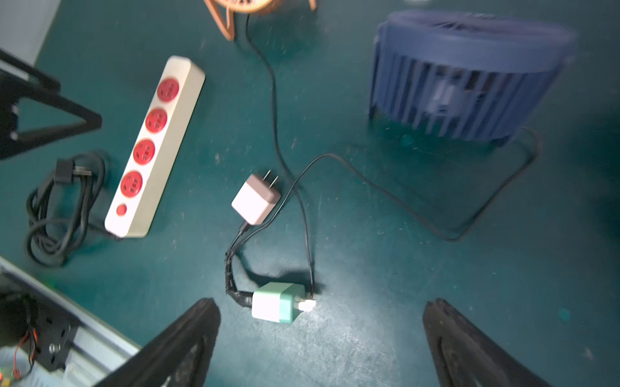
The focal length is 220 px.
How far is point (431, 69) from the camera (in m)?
0.163
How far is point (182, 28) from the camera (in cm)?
37.9
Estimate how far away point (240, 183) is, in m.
0.302
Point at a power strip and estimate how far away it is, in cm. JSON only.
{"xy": [130, 215], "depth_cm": 29.8}
